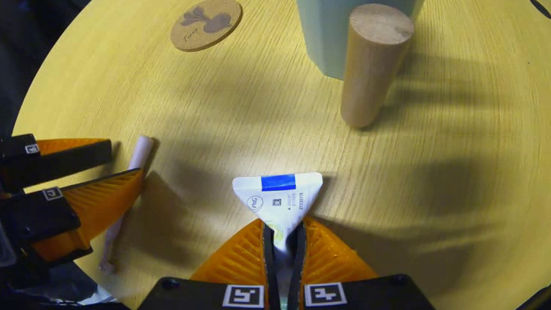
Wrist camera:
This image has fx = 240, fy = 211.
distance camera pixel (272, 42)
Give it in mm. 178 millimeters.
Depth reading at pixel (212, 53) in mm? 189 millimeters.
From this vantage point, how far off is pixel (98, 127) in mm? 207 millimeters.
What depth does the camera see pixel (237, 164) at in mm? 165 millimeters.
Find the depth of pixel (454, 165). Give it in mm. 131 millimeters.
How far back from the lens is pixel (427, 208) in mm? 131 millimeters.
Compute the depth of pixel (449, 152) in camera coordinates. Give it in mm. 133 millimeters.
